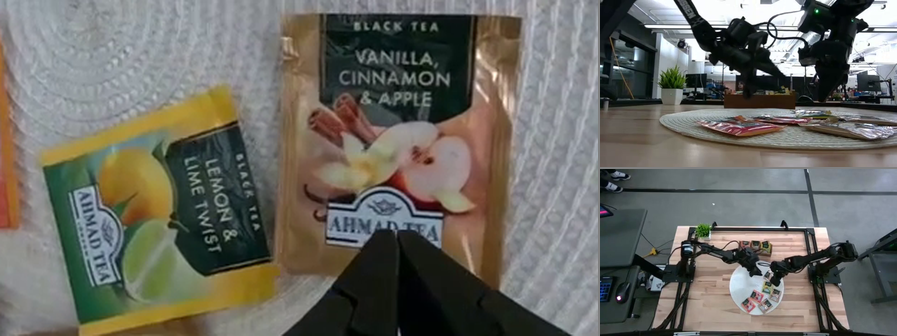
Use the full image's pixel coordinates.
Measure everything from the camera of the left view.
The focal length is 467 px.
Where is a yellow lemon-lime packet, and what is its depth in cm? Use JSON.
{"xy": [163, 219], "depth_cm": 14.6}
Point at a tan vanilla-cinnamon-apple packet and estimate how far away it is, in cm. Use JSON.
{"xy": [401, 137], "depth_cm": 12.8}
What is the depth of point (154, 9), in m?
0.15
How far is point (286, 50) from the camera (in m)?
0.14
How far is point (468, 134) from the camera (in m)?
0.12
